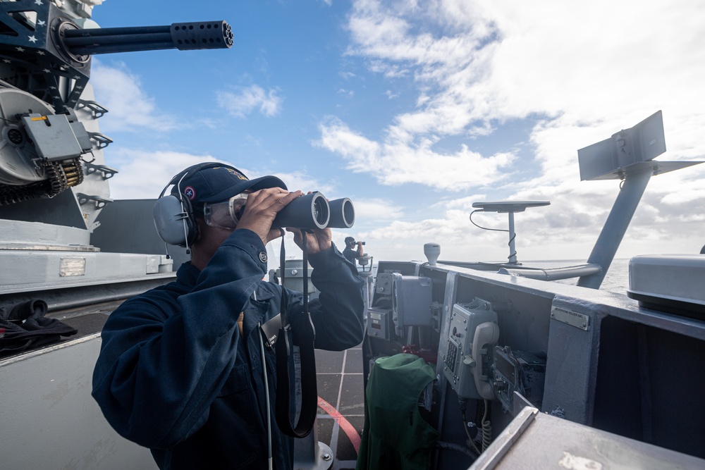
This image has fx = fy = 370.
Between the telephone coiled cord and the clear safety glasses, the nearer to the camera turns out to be the clear safety glasses.
